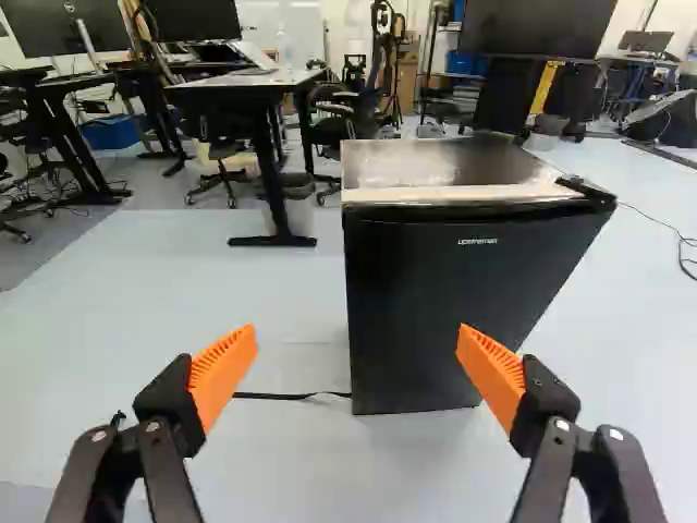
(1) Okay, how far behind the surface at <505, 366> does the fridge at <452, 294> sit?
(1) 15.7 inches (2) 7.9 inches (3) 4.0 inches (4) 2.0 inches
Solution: 1
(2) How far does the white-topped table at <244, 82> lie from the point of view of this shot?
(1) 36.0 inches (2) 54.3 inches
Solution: 1
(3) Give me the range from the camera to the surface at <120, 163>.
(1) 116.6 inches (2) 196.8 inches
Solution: 1
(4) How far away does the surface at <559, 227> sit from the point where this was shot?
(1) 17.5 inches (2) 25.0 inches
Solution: 1
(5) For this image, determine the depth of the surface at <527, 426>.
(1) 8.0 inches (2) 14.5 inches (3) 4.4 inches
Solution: 3
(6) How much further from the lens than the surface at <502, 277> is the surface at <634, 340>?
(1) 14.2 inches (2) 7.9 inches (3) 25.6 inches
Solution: 3
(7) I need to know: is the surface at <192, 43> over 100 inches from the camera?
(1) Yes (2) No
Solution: 2
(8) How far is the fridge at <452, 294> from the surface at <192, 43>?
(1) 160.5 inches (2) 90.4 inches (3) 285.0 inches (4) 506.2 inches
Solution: 2
